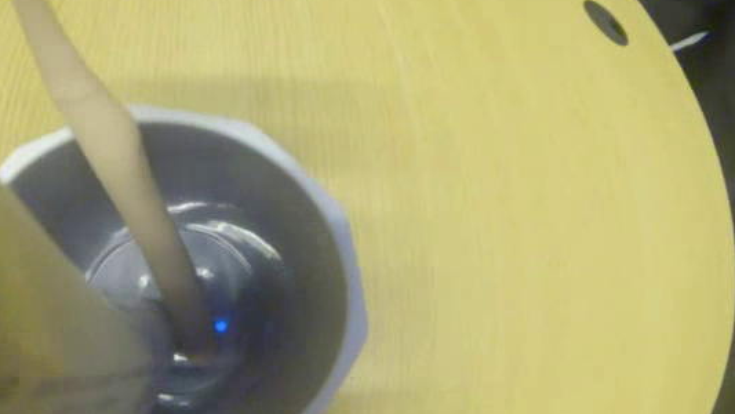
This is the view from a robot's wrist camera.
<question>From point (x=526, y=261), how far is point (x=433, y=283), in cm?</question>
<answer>approx. 5.7 cm</answer>
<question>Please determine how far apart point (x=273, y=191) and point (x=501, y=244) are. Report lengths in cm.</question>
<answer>approx. 15.0 cm</answer>
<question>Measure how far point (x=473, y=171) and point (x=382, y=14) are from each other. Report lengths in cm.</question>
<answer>approx. 11.0 cm</answer>
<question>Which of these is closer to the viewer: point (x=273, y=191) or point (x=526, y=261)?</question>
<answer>point (x=273, y=191)</answer>
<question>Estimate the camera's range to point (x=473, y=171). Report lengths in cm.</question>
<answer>approx. 21.8 cm</answer>
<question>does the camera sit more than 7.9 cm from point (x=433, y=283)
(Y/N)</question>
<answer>Y</answer>
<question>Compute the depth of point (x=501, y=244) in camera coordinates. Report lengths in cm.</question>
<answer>approx. 21.1 cm</answer>
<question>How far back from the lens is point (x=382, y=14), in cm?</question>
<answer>approx. 23.4 cm</answer>
